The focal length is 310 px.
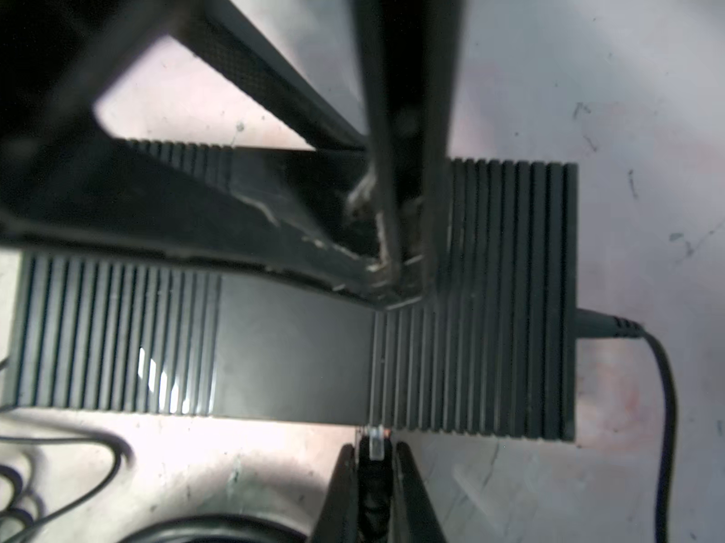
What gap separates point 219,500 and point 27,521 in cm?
6.1

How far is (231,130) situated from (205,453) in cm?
10.4

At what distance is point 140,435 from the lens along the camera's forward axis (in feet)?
0.330

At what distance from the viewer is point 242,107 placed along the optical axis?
0.373 ft

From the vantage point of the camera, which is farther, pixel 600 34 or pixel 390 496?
pixel 600 34

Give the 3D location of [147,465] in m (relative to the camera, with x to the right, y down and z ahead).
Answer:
(-0.070, 0.059, 0.100)

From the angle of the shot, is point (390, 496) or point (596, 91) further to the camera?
point (596, 91)

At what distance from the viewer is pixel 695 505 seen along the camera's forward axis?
0.093 metres

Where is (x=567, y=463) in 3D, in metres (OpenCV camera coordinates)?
(0.067, 0.059, 0.095)

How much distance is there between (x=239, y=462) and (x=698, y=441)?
151mm

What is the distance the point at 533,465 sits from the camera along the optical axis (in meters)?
0.096

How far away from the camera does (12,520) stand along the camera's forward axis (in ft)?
0.322

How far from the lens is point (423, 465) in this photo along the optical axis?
9.7cm

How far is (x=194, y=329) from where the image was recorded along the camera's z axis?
0.267 feet

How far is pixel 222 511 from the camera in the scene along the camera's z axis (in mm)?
97

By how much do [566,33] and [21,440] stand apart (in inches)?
8.85

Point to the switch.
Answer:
(296,347)
